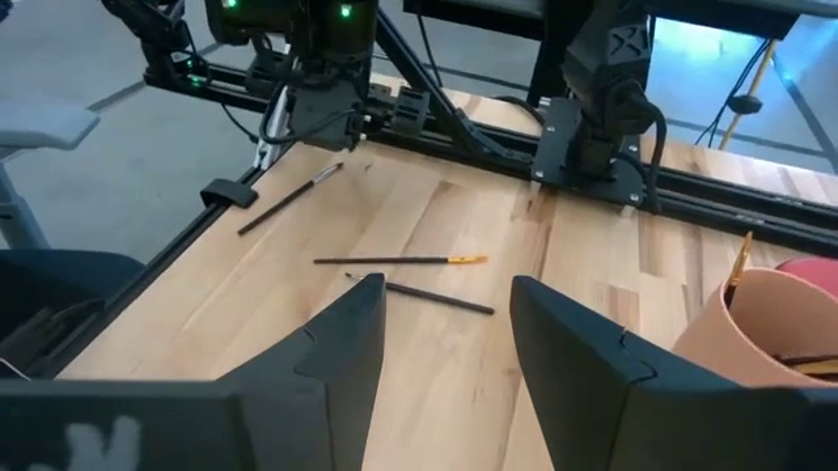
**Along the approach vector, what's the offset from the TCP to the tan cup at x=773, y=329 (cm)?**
around 13.5 cm

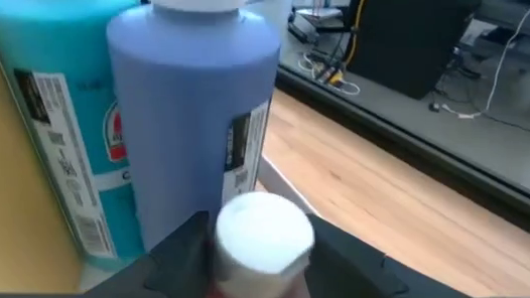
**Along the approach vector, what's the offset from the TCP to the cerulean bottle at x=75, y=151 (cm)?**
around 1.9 cm

